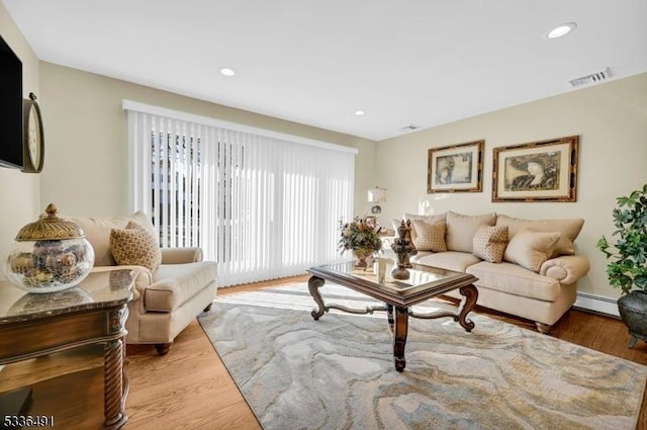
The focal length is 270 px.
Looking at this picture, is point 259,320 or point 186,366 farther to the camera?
point 259,320

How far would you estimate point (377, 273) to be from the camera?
2422 mm

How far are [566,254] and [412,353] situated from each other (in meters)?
2.13

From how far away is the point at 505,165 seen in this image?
3637 millimetres

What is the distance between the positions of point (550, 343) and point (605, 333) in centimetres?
72

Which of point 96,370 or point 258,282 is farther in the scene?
point 258,282

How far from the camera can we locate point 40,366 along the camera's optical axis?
1.66 meters

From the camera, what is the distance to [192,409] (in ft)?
4.84

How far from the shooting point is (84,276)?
1.25 meters

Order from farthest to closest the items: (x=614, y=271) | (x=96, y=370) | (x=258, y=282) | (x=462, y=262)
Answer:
(x=258, y=282) > (x=462, y=262) > (x=614, y=271) > (x=96, y=370)

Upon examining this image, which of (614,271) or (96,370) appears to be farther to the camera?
(614,271)

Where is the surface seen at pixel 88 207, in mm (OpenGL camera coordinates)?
(-2482, 75, -2844)

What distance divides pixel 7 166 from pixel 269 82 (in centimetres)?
220

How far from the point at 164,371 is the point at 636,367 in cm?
324

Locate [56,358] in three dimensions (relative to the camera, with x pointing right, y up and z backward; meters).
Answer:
(-1.75, -0.94, -1.76)

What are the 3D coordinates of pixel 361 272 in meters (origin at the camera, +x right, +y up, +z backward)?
(0.35, -0.53, -2.47)

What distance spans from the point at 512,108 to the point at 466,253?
2005 millimetres

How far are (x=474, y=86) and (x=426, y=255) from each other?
2036 mm

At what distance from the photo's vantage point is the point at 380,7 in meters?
1.81

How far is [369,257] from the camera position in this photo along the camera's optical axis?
2688 millimetres

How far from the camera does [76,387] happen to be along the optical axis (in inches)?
57.7

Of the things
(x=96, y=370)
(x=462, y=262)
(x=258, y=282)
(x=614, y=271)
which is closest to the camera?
(x=96, y=370)

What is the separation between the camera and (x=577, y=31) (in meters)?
2.02
